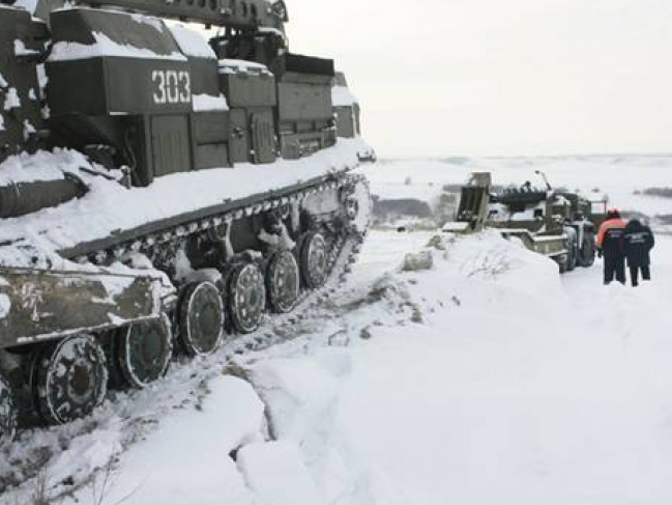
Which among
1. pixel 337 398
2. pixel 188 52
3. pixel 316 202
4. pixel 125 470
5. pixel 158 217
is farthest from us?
pixel 316 202

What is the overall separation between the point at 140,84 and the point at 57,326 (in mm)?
2846

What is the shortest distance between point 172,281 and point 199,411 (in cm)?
328

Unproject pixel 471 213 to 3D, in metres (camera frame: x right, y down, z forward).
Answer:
(2.81, -0.82, 17.36)

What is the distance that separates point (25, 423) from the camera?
22.4 ft

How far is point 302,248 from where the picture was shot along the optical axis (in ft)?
40.5

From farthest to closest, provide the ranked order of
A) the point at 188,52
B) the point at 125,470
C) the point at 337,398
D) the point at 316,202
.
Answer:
the point at 316,202, the point at 188,52, the point at 337,398, the point at 125,470

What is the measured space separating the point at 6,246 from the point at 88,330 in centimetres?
99

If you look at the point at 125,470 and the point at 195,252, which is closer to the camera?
the point at 125,470

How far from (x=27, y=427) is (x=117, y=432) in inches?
50.0

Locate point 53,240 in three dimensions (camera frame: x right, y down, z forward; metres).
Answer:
(-2.22, -0.10, 6.51)

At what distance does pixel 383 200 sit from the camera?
64.2 meters

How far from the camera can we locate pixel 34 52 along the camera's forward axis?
7577 millimetres

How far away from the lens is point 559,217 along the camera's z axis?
18.3m

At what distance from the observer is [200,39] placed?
972 centimetres

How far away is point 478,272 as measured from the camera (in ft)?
39.0

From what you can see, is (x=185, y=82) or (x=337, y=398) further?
(x=185, y=82)

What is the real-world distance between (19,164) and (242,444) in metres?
3.34

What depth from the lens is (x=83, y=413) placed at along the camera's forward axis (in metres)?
7.03

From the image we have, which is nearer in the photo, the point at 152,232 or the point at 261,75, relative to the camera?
the point at 152,232

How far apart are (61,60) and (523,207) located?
13133 mm

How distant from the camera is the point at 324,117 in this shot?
515 inches

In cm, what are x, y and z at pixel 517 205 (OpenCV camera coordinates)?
(407, -105, 1887)
